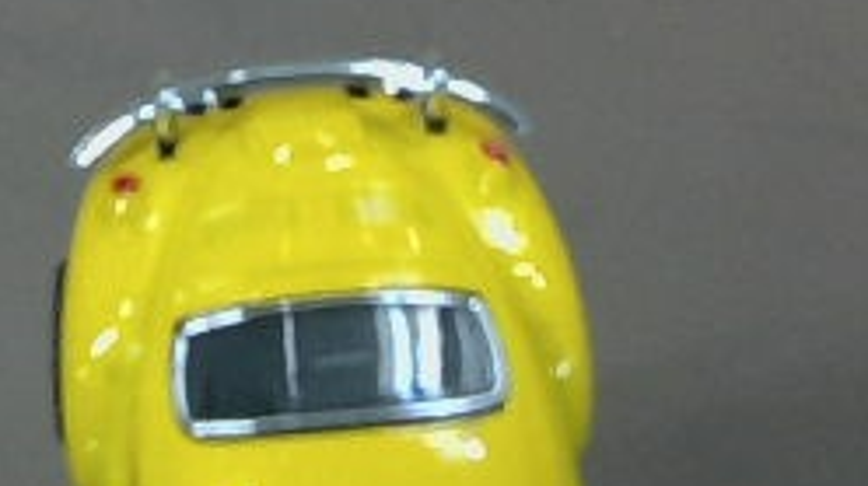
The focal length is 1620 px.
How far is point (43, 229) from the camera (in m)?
0.338
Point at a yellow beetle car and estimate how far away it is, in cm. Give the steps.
Location: (323, 347)
Edges: (70, 474), (577, 462)
Apparent size = sqrt((577 - 70)**2 + (474 - 462)**2) = 507 px
True size ~ 4.5 cm
Distance from the camera = focal length * true size / apparent size = 1620 * 4.5 / 507 = 14.4 cm
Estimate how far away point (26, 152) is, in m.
0.337
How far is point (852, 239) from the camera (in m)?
0.329
